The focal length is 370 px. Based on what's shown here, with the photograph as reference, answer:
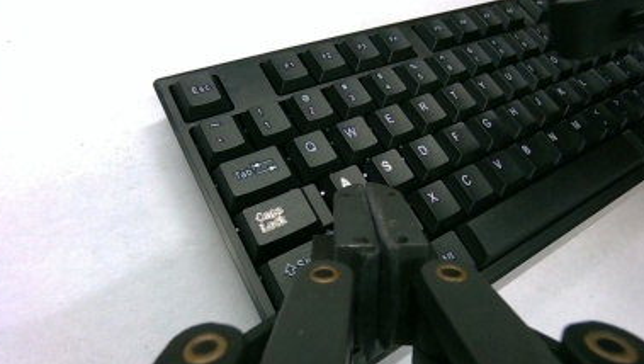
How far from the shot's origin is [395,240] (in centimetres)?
7.6

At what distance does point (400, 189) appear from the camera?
141mm

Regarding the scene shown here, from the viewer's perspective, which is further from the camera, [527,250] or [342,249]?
[527,250]

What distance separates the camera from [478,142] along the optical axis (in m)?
0.163

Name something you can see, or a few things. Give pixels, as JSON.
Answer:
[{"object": "key", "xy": [342, 179]}]

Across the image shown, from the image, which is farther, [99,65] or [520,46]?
[520,46]

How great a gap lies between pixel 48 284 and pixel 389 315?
0.112 meters

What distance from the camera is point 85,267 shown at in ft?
0.409

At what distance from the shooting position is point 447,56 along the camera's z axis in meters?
0.179

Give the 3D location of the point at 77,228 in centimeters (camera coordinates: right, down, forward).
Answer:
(-8.6, 1.6, 13.1)

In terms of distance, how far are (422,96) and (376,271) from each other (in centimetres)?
10.9

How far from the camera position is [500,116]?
0.169 m

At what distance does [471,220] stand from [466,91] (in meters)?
0.072

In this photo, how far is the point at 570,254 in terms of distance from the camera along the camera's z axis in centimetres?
16.1

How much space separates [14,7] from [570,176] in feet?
0.872

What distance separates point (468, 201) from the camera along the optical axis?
0.142 meters

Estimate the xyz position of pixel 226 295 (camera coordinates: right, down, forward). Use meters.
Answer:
(-0.033, 0.039, 0.128)

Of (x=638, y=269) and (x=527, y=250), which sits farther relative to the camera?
(x=638, y=269)
